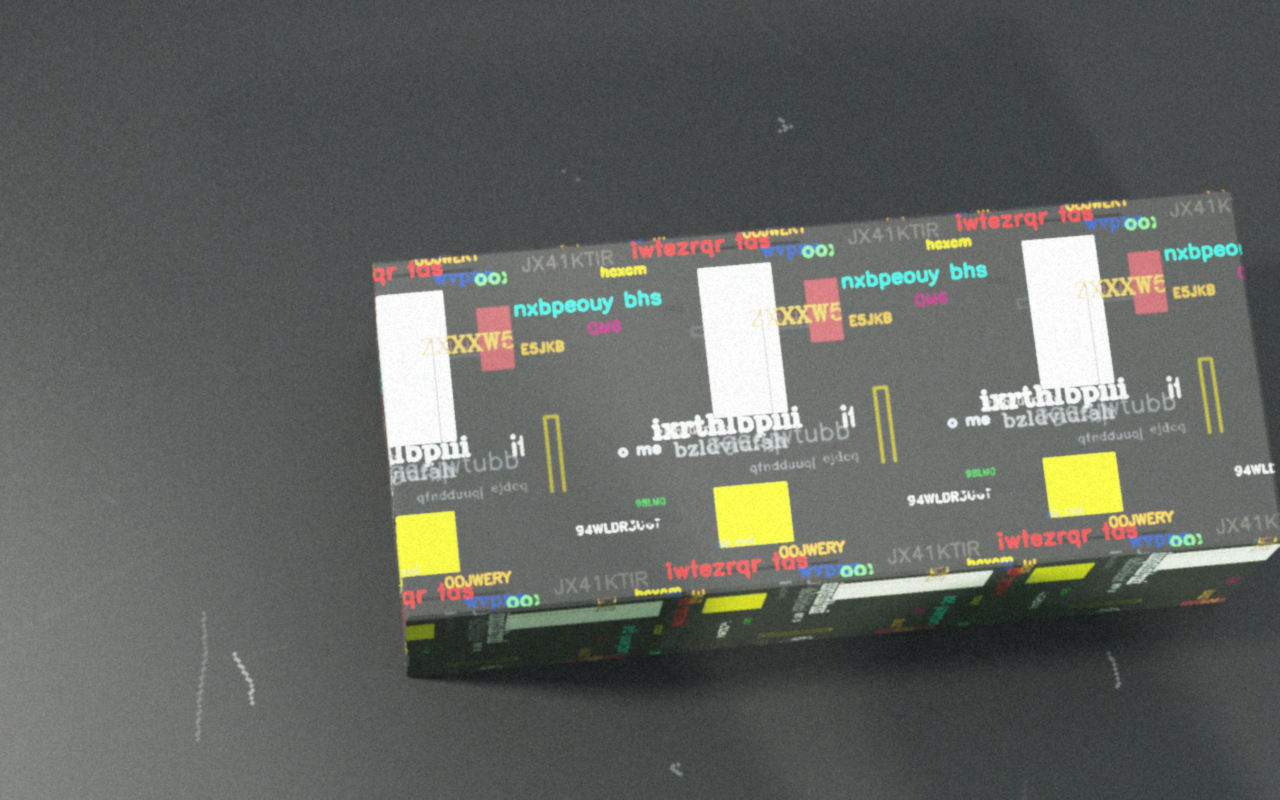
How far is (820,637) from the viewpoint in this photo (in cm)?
84.9

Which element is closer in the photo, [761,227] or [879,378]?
[879,378]

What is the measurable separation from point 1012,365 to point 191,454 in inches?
7.37

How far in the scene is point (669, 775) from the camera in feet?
2.76

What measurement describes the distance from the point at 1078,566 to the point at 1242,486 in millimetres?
38

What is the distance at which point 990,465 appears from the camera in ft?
2.62

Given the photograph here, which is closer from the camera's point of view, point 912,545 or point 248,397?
point 912,545

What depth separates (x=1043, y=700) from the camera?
0.85 metres

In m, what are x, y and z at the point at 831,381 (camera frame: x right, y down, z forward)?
(0.040, -0.004, 0.800)

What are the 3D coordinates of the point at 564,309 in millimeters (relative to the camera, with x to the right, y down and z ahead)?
(-16, -19, 800)

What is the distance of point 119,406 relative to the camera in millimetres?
857

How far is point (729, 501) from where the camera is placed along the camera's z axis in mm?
792

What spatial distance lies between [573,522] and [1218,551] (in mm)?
136

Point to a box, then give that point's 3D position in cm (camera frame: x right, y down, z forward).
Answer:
[821, 431], at (3.8, 0.7, 79.7)

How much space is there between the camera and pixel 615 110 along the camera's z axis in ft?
2.89

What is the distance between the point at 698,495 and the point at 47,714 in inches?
6.20

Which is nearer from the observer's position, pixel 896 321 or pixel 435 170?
pixel 896 321

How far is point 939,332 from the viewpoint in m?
0.80
